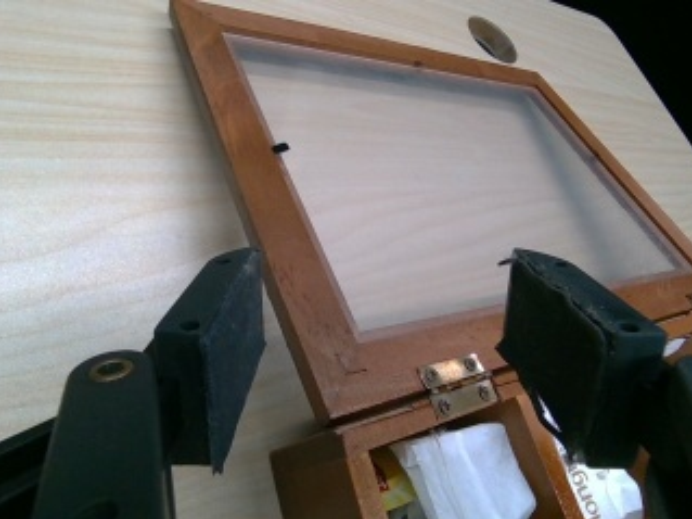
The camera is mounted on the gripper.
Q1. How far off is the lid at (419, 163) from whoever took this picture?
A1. I'd estimate 10.1 in.

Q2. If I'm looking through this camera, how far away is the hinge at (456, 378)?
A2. The camera is 5.4 in from the hinge at (456, 378).

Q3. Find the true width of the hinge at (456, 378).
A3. It's about 0.6 in across.

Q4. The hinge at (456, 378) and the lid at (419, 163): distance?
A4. 5.8 in or so.

